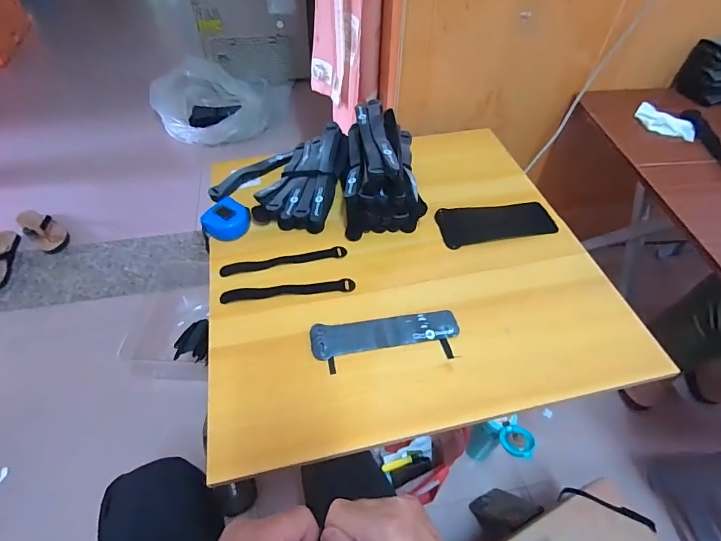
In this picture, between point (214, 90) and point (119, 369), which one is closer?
point (119, 369)

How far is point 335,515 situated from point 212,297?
1.214 feet

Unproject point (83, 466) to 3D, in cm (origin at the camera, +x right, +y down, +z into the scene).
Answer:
(-64.6, 45.5, 93.3)

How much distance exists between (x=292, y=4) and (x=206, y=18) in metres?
0.37

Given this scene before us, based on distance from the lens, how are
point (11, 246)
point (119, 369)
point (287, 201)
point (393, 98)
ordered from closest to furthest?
point (287, 201), point (393, 98), point (119, 369), point (11, 246)

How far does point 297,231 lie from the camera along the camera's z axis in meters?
0.68

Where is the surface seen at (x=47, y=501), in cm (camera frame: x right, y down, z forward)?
(-69.0, 50.9, 88.3)

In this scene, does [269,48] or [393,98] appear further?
[269,48]

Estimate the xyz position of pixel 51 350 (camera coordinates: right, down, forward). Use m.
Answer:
(-0.856, 0.222, 1.108)

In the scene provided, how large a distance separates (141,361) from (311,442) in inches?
30.24

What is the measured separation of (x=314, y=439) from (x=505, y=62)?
84.2 centimetres

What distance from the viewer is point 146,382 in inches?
40.49

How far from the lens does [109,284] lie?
1.20 meters

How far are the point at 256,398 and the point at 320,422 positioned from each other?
8.4 centimetres

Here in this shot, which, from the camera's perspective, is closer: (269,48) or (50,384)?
(50,384)

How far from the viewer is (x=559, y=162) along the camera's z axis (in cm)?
117.9

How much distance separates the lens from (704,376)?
972mm

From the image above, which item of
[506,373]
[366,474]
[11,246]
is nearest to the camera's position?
[506,373]

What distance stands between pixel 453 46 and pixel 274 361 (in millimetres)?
699

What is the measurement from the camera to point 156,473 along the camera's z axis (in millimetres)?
527

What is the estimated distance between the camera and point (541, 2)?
782 mm

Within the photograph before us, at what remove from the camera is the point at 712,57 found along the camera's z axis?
843mm

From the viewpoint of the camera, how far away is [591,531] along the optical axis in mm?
628
